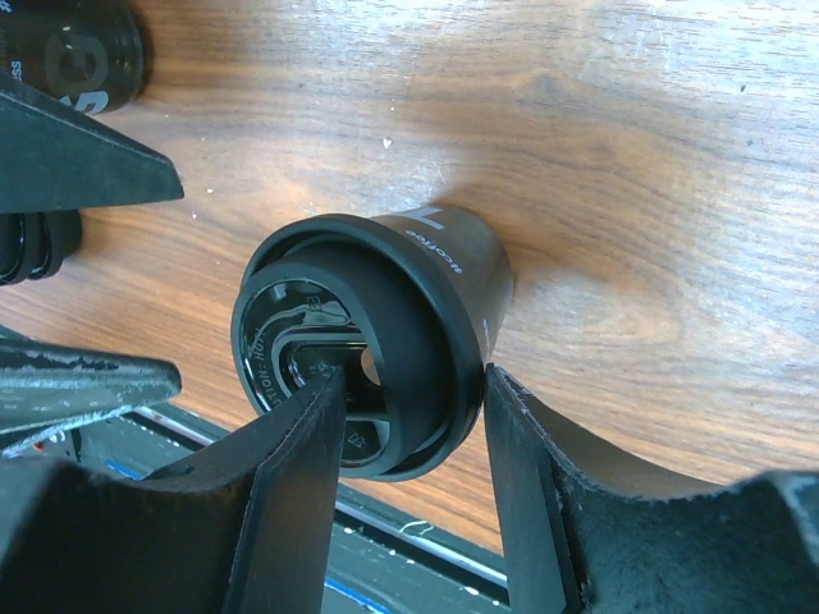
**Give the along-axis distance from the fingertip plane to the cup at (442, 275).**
About 0.6 in.

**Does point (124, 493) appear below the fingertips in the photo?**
Yes.

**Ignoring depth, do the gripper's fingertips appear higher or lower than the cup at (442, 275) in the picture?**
Lower.

